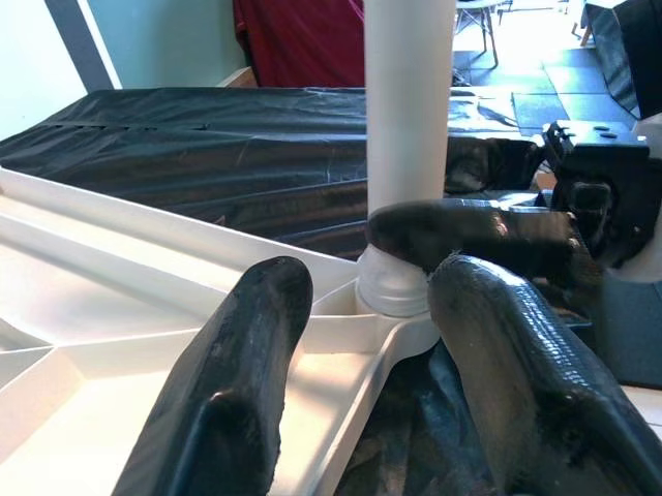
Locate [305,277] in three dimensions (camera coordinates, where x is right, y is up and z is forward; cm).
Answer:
(-0.8, -0.7, 9.8)

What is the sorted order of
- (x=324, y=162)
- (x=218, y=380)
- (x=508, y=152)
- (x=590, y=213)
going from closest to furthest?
(x=218, y=380), (x=590, y=213), (x=508, y=152), (x=324, y=162)

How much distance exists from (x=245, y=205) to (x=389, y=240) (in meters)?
0.181

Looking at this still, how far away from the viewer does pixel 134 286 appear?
0.810 ft

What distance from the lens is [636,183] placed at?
0.484 feet

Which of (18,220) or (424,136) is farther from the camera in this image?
(18,220)

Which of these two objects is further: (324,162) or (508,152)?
(324,162)

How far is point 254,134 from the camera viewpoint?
439 mm

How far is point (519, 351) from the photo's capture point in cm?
6.3

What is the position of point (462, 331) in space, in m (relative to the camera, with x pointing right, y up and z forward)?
(0.025, -0.017, 0.084)

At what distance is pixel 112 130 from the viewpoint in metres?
0.483

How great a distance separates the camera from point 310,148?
1.330 ft

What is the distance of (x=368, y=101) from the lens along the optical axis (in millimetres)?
168

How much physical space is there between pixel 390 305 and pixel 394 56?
0.336 feet

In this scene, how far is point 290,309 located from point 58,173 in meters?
0.402

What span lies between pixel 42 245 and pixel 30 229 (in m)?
0.014

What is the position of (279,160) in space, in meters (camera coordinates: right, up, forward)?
(-0.055, 0.081, 0.391)

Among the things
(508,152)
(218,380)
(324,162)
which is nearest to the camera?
(218,380)

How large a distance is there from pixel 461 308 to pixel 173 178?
0.341 metres

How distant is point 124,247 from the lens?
0.284 meters

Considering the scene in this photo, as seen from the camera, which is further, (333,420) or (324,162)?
(324,162)

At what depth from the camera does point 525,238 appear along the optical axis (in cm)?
15.4

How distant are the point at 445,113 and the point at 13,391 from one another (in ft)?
0.687
